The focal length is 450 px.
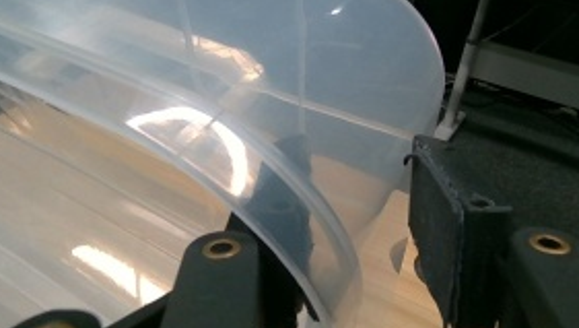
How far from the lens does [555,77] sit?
4.739 feet

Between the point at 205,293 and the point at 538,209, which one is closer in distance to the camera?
the point at 205,293

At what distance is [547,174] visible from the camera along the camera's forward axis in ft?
5.090

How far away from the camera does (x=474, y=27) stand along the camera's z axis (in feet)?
4.811

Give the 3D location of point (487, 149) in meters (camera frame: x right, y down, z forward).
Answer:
(0.757, -0.055, 1.656)

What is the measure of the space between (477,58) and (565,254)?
5.439 ft

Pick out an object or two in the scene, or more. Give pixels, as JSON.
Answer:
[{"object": "lid wall", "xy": [196, 48]}]

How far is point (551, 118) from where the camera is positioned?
6.017ft

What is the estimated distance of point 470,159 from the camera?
160.1 centimetres

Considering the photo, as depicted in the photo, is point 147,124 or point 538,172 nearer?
point 147,124

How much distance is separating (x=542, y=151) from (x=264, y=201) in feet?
6.089

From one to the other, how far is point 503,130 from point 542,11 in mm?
480

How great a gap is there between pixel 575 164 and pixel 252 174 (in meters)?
1.864

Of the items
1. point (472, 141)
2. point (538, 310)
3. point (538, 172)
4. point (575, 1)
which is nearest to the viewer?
point (538, 310)

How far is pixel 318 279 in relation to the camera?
79mm

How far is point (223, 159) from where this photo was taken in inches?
3.22

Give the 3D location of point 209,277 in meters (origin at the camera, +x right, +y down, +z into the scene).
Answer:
(-0.011, 0.016, 0.066)

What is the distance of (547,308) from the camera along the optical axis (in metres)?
0.057
